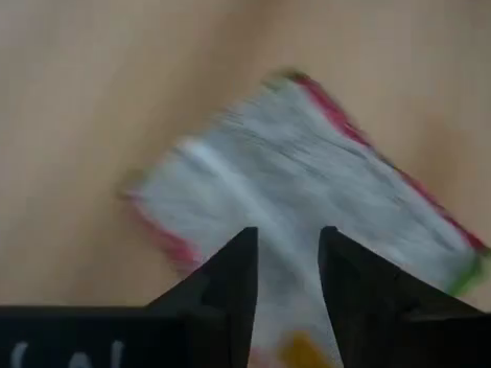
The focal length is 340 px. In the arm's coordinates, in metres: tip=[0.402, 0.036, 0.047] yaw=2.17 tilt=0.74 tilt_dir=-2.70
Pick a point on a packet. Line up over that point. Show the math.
Packet: at (307, 222)
Where the gripper would land: (274, 264)
Offset right in the picture ≈ 0.015 m
Offset up in the picture ≈ 0.018 m
Picture right, in the arm's axes = (cos(yaw), sin(yaw)) = (cos(2.17), sin(2.17)) = (-0.564, 0.826)
Picture up, in the arm's axes = (-sin(yaw), cos(yaw)) = (-0.826, -0.564)
Move = offset right * picture right + offset up * picture up = 0.015 * (-0.564, 0.826) + 0.018 * (-0.826, -0.564) = (-0.023, 0.002) m
Goal = tip + move = (0.402, 0.036) + (-0.023, 0.002) = (0.379, 0.038) m
Distance to move = sqrt((-0.023)^2 + 0.002^2) = 0.023 m
Lined up to begin with (within 0.02 m)? 0.023 >= 0.02, so no
